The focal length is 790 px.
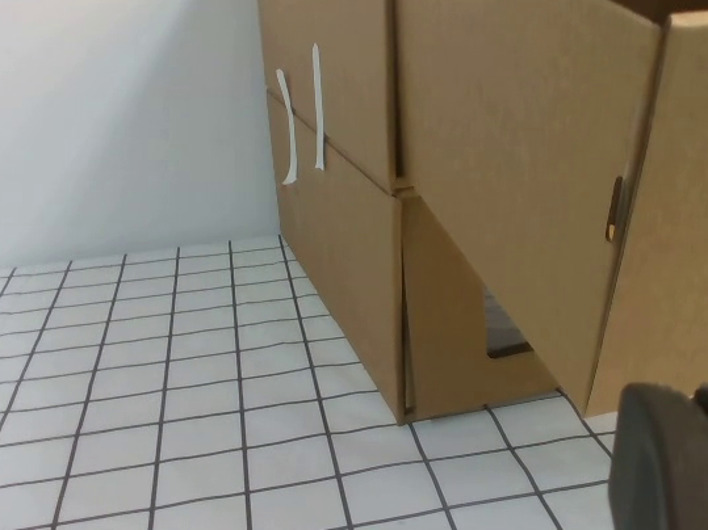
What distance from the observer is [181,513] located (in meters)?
0.402

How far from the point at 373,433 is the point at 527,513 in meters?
0.103

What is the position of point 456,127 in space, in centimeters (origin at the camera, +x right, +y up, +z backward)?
(4.1, 5.5, -31.8)

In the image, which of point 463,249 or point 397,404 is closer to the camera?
point 463,249

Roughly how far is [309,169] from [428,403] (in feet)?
0.692

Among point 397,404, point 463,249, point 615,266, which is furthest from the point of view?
point 397,404

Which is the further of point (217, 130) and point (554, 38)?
point (217, 130)

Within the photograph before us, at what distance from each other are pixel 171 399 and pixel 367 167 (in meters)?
0.196

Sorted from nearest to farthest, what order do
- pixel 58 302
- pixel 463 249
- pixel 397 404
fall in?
1. pixel 463 249
2. pixel 397 404
3. pixel 58 302

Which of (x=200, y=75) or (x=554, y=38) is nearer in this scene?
(x=554, y=38)

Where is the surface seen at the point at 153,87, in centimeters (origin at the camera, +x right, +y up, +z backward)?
(-16.9, 15.0, -67.9)

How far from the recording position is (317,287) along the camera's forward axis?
2.061 ft

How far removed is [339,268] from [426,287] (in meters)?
0.128

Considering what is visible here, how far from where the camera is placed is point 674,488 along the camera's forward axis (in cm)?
8.6

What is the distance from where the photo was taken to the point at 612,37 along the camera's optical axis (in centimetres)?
20.0

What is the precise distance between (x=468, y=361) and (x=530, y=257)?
0.614 ft

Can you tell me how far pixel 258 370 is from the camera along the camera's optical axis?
1.733 feet

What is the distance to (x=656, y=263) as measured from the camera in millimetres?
219

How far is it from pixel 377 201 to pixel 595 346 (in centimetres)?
20.7

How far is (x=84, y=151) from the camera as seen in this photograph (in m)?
0.692

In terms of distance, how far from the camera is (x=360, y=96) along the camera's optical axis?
16.78 inches

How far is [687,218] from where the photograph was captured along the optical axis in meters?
0.213

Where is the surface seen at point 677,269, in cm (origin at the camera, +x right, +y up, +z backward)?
(9.0, -0.1, -22.2)
